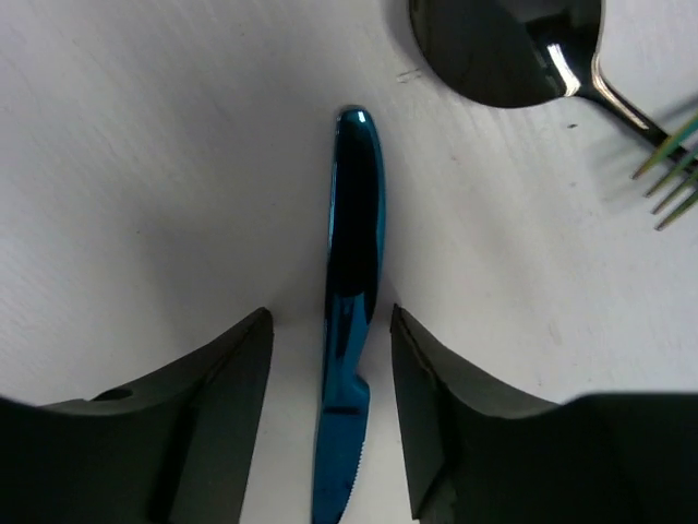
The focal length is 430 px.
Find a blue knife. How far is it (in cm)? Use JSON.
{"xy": [357, 201], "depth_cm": 12.5}
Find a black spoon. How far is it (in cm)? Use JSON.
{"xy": [507, 54], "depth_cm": 9.4}
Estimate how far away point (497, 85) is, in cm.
10.2
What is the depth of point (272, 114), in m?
0.115
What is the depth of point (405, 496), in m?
0.206
